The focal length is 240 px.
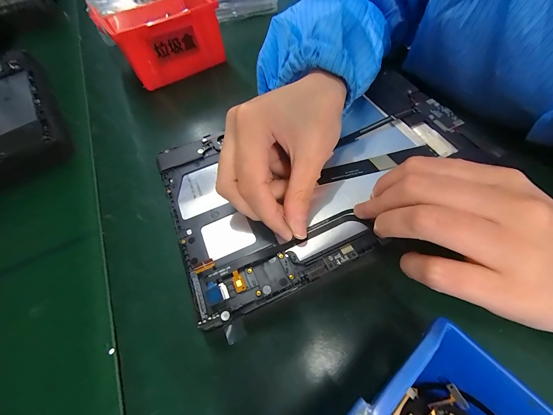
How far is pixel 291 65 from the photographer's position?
6.81 inches

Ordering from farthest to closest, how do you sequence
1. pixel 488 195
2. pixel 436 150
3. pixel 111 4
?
pixel 111 4 → pixel 436 150 → pixel 488 195

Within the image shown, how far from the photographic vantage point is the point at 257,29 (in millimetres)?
394

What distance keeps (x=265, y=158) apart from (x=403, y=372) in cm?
11.6

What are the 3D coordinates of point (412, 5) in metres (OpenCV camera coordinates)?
(0.138, -0.206, 0.243)

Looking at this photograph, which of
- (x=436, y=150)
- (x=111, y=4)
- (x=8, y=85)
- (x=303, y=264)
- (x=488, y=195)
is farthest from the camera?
(x=111, y=4)

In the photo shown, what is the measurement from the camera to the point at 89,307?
7.09 inches

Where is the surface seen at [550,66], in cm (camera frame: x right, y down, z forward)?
(18.3, -9.4, 15.9)

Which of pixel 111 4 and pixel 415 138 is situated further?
pixel 111 4

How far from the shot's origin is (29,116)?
0.258 meters

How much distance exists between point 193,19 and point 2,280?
308 mm

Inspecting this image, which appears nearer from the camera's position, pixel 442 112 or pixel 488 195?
pixel 488 195

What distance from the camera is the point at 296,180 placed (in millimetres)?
154

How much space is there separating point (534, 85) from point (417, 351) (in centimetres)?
21.1

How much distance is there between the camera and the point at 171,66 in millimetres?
292

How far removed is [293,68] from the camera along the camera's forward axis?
0.173m

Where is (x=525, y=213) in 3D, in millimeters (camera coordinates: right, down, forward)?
(106, 2, 102)

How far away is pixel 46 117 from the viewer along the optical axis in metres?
0.264

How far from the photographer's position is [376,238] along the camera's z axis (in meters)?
0.154

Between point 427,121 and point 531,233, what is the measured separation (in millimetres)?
135

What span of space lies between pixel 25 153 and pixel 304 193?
0.909 feet

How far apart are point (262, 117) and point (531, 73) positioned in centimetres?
19.8

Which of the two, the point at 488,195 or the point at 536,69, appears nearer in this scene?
the point at 488,195
